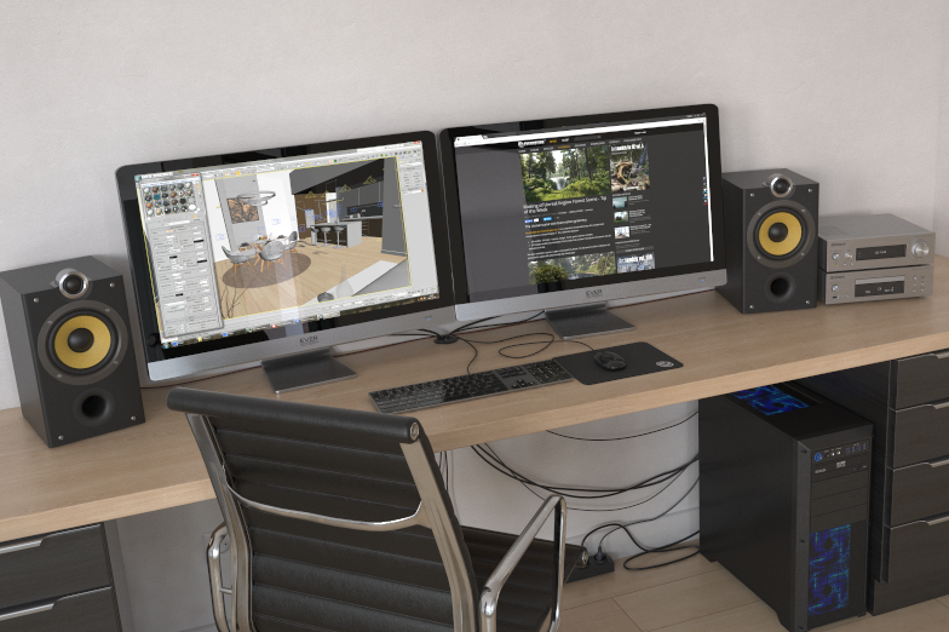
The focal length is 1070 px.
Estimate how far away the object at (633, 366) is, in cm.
246.3
